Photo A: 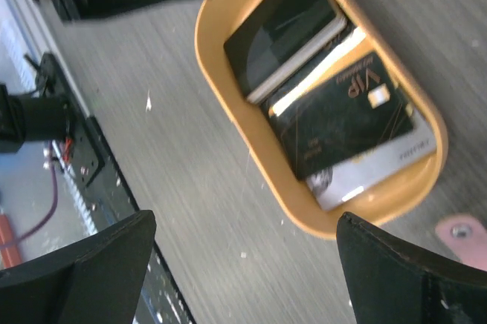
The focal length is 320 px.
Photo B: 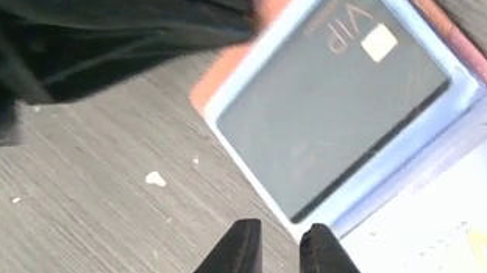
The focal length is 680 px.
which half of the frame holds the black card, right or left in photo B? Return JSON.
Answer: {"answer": "right"}
